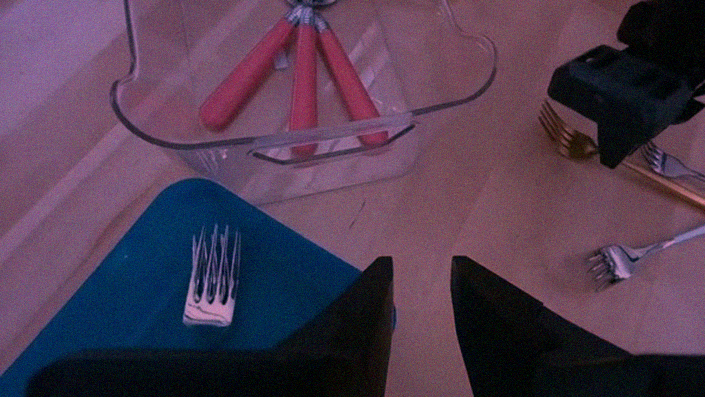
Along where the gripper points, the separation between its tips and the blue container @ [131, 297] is 0.069 metres.
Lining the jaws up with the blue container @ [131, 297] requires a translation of 0.139 metres left and 0.055 metres down.
